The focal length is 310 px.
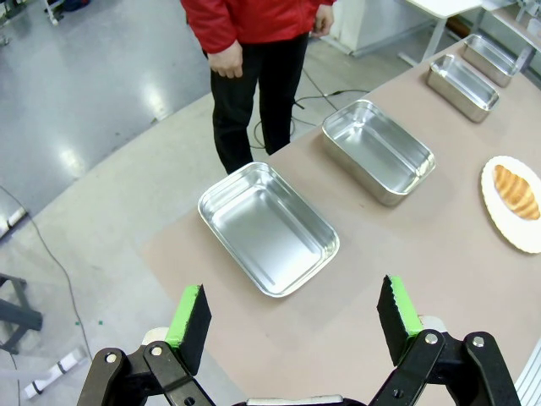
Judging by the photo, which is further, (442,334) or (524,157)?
(524,157)

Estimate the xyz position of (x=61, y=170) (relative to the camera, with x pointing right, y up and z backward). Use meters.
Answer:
(-1.301, 0.231, -1.591)

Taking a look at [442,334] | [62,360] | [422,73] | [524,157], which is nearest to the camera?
[442,334]

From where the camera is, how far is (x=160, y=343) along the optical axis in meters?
0.09

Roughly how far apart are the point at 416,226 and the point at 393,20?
223.4 centimetres

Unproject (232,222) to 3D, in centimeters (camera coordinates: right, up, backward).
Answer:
(-5.9, -2.2, -46.9)

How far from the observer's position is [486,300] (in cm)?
40.6

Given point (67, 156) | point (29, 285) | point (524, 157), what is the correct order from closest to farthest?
point (524, 157) < point (29, 285) < point (67, 156)

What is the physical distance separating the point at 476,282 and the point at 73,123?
7.494ft

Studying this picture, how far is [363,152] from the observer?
0.53 meters

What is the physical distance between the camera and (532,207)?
45.0cm

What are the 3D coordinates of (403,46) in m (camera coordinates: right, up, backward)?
(1.108, 1.346, -2.150)

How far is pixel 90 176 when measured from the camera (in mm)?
1573

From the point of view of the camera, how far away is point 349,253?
44.8 centimetres

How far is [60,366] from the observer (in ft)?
3.42

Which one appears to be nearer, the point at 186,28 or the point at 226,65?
the point at 226,65

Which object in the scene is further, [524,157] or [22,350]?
[22,350]

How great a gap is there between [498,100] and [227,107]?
832 millimetres

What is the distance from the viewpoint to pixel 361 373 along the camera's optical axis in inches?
14.41

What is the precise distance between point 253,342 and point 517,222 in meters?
0.53

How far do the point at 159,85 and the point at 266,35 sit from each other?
145.7 centimetres

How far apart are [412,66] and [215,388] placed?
240.4 centimetres

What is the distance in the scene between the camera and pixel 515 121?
60.4 centimetres
